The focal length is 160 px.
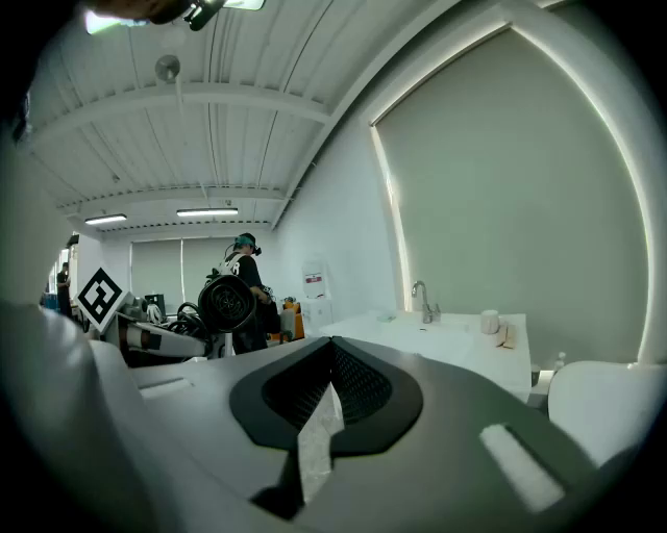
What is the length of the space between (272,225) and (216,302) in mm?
4681

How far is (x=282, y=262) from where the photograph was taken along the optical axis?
12.855ft

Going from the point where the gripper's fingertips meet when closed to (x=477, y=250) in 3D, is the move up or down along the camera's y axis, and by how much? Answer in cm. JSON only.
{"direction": "up", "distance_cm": 12.0}

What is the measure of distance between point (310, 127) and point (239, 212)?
3037 mm

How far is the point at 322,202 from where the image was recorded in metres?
1.91

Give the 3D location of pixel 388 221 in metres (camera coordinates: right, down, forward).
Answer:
(0.403, -0.307, 1.110)

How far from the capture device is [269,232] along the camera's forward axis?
456.7 centimetres

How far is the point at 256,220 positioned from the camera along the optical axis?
4.31 meters

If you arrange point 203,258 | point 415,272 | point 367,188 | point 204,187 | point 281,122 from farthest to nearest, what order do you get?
point 203,258 > point 204,187 > point 281,122 > point 367,188 > point 415,272

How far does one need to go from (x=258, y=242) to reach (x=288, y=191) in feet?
7.66

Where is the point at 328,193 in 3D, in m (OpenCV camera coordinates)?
(-0.057, -0.820, 1.763)

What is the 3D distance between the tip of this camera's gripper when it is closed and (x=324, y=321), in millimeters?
1831

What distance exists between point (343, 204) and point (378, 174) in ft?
1.58

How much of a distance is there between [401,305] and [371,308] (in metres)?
0.27

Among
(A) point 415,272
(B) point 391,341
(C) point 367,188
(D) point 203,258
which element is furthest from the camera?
(D) point 203,258

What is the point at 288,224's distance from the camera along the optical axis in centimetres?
331.7

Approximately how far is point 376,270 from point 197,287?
4767mm

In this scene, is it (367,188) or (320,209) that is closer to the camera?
(367,188)

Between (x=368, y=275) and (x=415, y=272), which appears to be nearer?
(x=415, y=272)

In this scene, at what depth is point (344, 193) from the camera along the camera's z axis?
1504mm

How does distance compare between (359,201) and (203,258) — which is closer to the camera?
(359,201)

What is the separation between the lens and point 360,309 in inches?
55.12

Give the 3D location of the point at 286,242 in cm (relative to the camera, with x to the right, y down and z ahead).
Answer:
(-110.5, -47.9, 355.2)

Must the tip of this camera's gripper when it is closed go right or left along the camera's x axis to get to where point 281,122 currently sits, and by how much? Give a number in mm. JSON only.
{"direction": "left", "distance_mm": 581}

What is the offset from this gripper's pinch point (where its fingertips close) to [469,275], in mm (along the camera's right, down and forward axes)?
(776, 19, 622)

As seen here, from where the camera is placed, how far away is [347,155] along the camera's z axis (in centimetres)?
140.3

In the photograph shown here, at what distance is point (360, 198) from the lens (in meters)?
1.31
